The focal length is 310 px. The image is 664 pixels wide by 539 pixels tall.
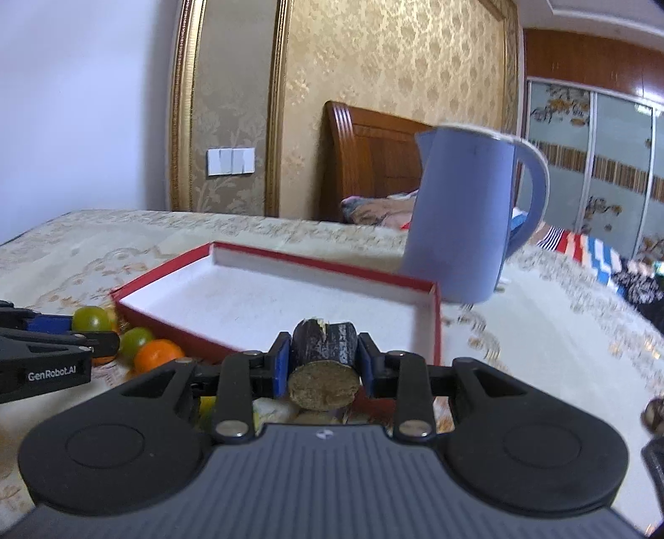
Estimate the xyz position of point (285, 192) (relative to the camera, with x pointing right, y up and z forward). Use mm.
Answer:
(-186, 308, 1211)

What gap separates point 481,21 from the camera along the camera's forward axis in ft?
5.424

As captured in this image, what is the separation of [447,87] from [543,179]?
5.584 ft

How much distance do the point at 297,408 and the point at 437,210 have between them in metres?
0.298

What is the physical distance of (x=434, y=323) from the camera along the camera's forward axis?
0.312 m

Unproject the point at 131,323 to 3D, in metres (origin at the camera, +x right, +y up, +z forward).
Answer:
(-0.204, -0.057, 0.268)

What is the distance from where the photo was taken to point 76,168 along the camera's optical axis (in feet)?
2.338

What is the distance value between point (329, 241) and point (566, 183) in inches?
129.42

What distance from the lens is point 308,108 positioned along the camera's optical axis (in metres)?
1.145

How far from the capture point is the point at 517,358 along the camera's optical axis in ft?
0.938

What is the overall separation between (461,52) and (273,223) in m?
1.970

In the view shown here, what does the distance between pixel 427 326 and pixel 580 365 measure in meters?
0.204

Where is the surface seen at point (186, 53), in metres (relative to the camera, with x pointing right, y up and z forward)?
(-0.453, 0.676, 0.724)

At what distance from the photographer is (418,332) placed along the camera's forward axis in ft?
1.057

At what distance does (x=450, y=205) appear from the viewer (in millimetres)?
374

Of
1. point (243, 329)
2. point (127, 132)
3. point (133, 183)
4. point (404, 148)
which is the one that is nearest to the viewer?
point (243, 329)

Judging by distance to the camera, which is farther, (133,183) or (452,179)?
(133,183)

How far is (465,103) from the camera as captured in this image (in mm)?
1819

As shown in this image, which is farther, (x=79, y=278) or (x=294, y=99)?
(x=294, y=99)

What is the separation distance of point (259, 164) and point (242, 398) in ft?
3.629

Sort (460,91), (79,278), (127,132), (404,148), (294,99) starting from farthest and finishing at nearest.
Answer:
(460,91), (404,148), (294,99), (127,132), (79,278)

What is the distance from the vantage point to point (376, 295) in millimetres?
384

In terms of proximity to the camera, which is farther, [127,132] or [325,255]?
[127,132]
